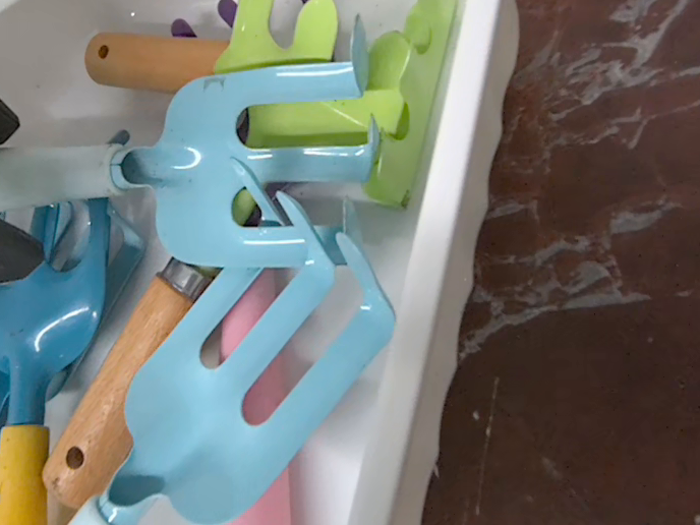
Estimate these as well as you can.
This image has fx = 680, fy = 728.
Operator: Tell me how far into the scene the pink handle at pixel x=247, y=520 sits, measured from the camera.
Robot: 201 millimeters.
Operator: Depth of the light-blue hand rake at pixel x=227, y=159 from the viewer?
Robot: 221 millimeters.
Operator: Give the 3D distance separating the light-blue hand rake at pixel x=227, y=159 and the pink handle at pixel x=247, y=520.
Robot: 102 millimeters.
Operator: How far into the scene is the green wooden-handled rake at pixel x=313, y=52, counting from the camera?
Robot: 222 millimeters.
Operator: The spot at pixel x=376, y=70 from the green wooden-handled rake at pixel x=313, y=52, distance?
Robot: 22 millimeters.
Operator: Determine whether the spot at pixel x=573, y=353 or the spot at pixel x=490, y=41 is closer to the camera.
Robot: The spot at pixel x=490, y=41.
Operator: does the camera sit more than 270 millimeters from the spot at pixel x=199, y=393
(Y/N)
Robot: N.
